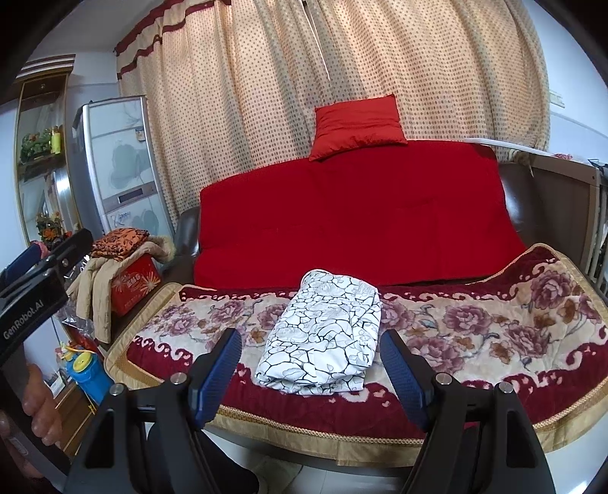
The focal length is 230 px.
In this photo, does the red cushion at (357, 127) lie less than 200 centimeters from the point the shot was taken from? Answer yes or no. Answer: Yes.
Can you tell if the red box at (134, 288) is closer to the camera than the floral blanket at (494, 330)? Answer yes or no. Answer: No.
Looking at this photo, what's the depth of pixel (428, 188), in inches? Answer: Pixel (428, 188) appears at a camera distance of 28.8 inches.
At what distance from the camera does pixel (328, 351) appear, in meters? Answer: The camera sees pixel (328, 351) at a depth of 0.363 meters.
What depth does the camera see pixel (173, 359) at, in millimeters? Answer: From where the picture was taken, pixel (173, 359) is about 586 millimeters away.
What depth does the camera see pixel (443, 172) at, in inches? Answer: From where the picture was taken, pixel (443, 172) is about 28.1 inches away.
